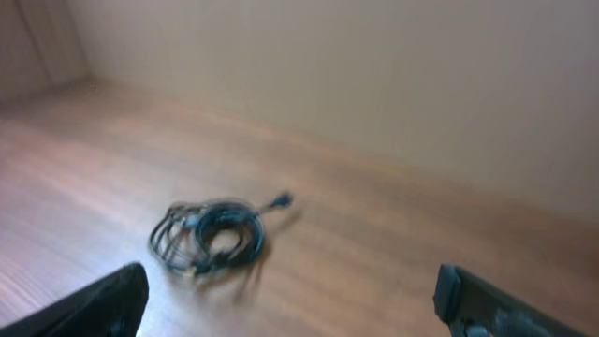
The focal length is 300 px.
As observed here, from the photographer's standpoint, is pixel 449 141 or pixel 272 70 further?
pixel 272 70

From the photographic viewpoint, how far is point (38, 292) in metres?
0.38

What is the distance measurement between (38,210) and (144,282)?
1.763 feet

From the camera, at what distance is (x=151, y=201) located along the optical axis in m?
0.51

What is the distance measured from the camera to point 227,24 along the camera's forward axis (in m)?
0.64

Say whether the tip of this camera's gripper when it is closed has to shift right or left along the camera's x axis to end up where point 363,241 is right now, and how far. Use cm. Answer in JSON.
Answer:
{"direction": "right", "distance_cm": 10.4}

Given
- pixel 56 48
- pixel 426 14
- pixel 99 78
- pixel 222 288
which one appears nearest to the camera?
pixel 222 288

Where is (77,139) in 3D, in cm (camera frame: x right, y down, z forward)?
(-47.7, -6.2, 65.4)

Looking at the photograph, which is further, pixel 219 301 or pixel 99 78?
pixel 99 78

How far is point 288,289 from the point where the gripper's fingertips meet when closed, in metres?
0.33

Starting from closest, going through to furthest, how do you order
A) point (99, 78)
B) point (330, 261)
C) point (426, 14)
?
1. point (330, 261)
2. point (426, 14)
3. point (99, 78)

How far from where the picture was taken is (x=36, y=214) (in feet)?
1.56

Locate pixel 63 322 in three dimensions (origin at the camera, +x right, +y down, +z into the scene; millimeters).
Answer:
(-47, 31, 61)

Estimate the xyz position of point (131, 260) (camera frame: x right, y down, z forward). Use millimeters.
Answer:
(-229, 129, 418)

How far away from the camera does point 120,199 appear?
0.51 meters

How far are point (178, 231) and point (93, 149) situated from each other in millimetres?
324

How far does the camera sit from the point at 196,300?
14.88 inches

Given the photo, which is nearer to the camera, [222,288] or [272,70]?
[222,288]

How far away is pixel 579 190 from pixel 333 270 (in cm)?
44.2

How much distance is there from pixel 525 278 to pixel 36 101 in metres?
1.12

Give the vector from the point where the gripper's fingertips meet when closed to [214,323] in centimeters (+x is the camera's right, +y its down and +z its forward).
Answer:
(-9.6, 14.9, 26.1)

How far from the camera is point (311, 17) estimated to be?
0.56 m

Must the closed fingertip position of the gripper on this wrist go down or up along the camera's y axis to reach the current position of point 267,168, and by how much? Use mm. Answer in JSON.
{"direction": "up", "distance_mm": 32}

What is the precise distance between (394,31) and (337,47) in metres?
0.10

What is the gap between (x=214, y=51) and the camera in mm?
694

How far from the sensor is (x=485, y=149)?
537 mm

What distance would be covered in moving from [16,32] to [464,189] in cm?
109.8
